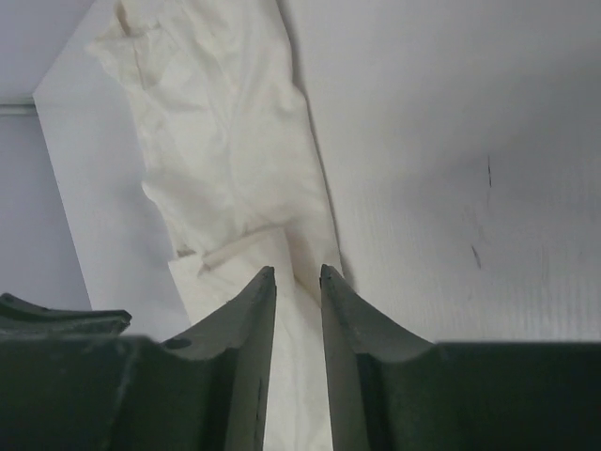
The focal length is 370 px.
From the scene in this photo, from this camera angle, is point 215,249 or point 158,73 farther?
point 158,73

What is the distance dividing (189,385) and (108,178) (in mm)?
559

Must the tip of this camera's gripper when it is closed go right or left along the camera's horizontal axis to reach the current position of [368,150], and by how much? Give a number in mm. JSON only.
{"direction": "right", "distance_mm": 41}

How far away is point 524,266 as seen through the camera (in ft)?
0.56

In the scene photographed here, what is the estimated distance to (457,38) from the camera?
0.552 ft

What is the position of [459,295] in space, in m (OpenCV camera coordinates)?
(0.086, 0.035, 0.198)

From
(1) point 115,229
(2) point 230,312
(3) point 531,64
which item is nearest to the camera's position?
(2) point 230,312

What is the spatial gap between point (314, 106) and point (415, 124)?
72 millimetres

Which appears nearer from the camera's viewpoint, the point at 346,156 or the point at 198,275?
the point at 346,156

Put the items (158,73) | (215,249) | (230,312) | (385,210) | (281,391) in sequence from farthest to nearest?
(158,73) → (215,249) → (281,391) → (385,210) → (230,312)

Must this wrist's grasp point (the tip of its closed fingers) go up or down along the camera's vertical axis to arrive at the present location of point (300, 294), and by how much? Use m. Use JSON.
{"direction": "down", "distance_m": 0.028}

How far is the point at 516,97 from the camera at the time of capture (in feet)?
0.52

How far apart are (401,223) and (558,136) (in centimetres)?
8.6

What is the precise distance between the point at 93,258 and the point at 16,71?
33.8 cm

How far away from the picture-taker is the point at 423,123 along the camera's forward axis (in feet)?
0.62

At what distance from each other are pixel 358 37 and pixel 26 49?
557 millimetres

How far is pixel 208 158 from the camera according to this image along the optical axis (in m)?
0.32

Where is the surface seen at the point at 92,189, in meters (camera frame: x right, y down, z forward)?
(-0.339, -0.067, 0.590)

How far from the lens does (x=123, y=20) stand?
1.264 ft

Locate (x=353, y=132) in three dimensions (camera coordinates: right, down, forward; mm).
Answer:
(31, -59, 220)

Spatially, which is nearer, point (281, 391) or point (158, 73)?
point (281, 391)

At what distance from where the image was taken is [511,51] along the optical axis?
15.5 cm

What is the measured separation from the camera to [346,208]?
0.24 metres

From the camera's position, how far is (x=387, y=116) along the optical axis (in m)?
0.20

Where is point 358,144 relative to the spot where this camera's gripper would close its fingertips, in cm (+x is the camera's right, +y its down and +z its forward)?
(3.5, -6.9, 7.0)

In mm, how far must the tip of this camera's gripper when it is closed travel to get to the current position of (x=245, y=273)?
146

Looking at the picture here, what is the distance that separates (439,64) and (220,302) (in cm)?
27.2
